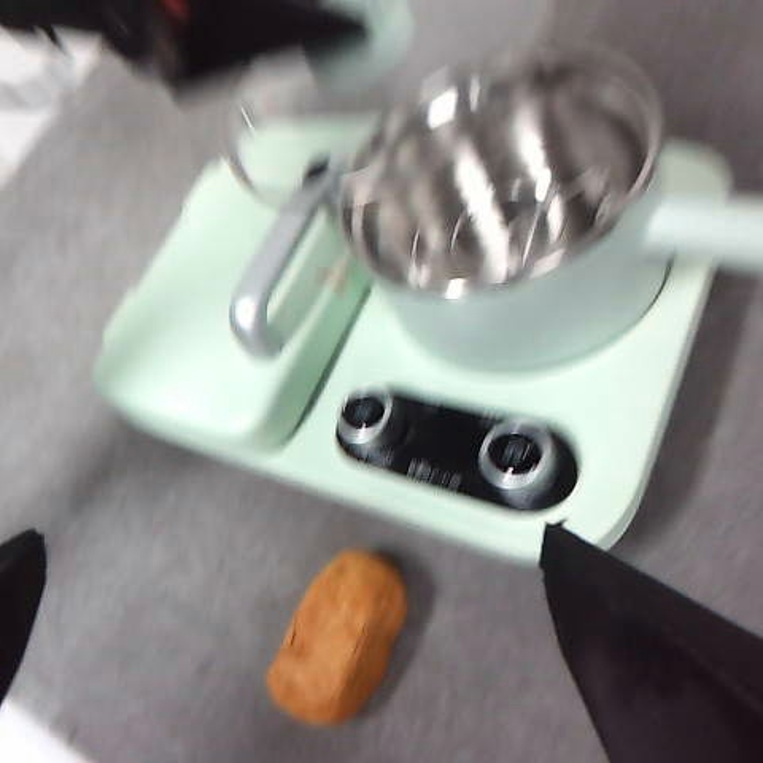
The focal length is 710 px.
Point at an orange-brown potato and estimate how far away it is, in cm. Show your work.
Position in the image: (328, 668)
Edges: (304, 721), (378, 556)
Apparent size = √((378 − 304)² + (721 − 556)²) = 181 px
Real size ≈ 9.1 cm
Depth = focal length × real size / apparent size = 710 × 9.1 / 181 = 35.7 cm
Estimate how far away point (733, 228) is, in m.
0.302
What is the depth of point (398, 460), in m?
0.391
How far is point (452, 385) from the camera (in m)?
0.400
